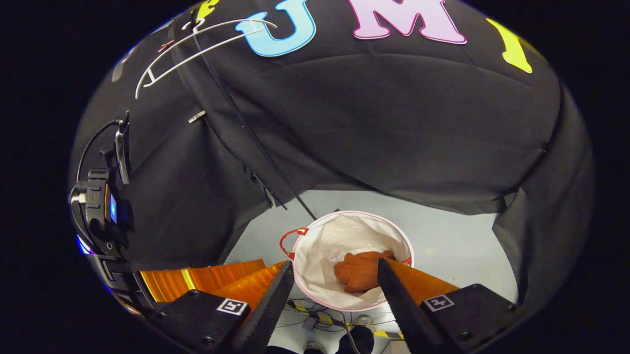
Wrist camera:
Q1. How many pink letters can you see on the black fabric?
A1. Just one

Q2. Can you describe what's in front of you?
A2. My gripper is over a white fabric basket with a reddish-brown cloth in it, in front of black fabric decorated with colorful letters, with a white hanger at the upper left.

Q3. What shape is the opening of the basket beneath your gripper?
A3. The basket's opening is round.

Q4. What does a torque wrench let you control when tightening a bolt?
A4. How much torque is applied

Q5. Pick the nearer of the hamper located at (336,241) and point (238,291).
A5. Point (238,291)

